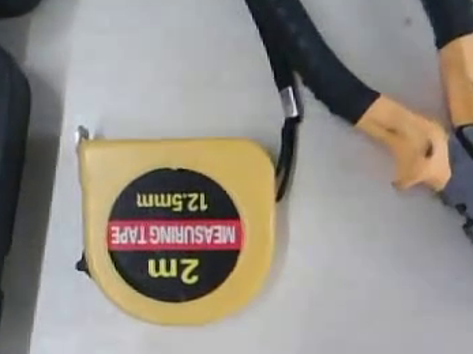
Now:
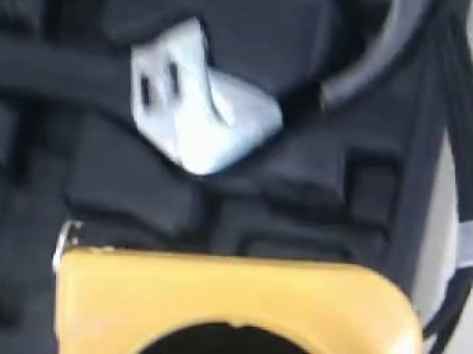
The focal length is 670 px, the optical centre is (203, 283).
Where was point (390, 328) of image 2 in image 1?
moved
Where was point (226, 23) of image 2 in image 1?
out of view
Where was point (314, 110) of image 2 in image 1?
out of view
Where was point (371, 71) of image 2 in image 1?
out of view
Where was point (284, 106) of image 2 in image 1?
out of view
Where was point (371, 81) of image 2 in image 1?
out of view
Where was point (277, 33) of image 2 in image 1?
out of view
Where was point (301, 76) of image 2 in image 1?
out of view
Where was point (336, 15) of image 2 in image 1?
out of view
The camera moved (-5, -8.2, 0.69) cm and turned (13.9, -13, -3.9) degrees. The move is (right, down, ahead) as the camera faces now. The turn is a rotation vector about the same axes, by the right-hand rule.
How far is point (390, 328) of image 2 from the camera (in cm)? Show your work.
In image 1: it moved, so can't triangulate
Depth ≈ 10.5 cm
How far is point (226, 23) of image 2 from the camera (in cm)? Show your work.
In image 1: out of view, so can't triangulate
Depth ≈ 23.5 cm
